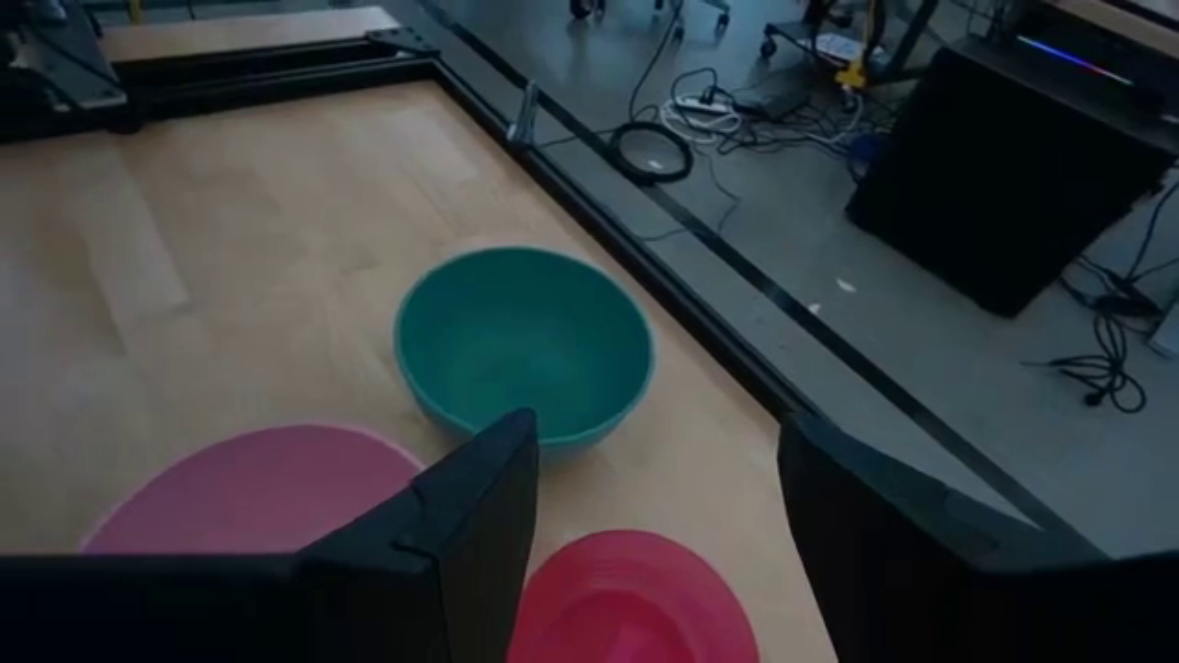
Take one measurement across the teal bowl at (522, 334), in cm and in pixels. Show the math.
Physical span ~ 15.2 cm
Edge pixels: (394, 327), (652, 367)
Span in pixels = sqrt((652 - 394)**2 + (367 - 327)**2) = 261 px
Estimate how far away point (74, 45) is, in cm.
53.4
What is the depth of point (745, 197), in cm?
204.6
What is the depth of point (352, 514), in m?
0.31
